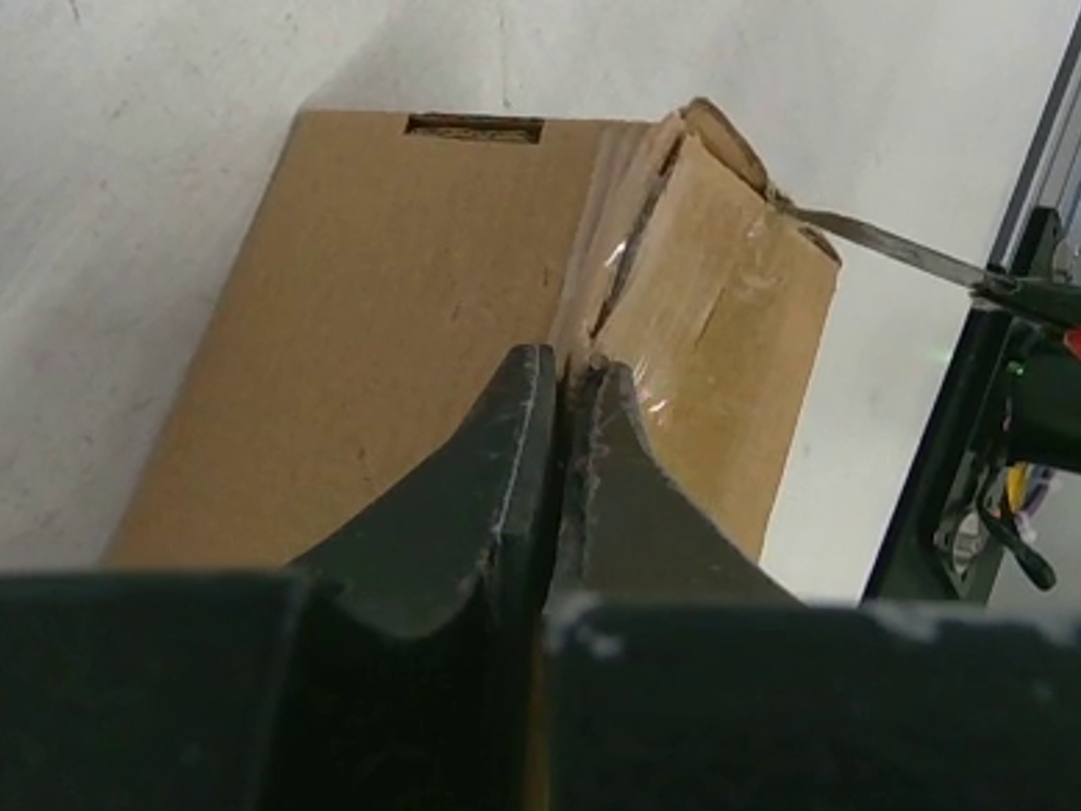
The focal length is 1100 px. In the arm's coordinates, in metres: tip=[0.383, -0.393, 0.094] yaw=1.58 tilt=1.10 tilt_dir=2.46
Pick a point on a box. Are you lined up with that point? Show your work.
Box: pixel (421, 243)
Where the gripper would land, going straight down: (467, 361)
Error right in the image ≈ 0.003 m
Error up in the image ≈ 0.017 m
Image right, in the arm's axes = (cos(yaw), sin(yaw)) = (cos(1.58), sin(1.58)) = (-0.009, 1.000)
Image up, in the arm's axes = (-sin(yaw), cos(yaw)) = (-1.000, -0.009)
Move = error right * image right + error up * image up = 0.003 * (-0.009, 1.000) + 0.017 * (-1.000, -0.009) = (-0.017, 0.003) m
New position = tip + move = (0.383, -0.393) + (-0.017, 0.003) = (0.366, -0.390) m
Length of the move = sqrt((-0.017)^2 + 0.003^2) = 0.017 m
Lined up (within 0.02 m)? 0.017 < 0.02, so yes
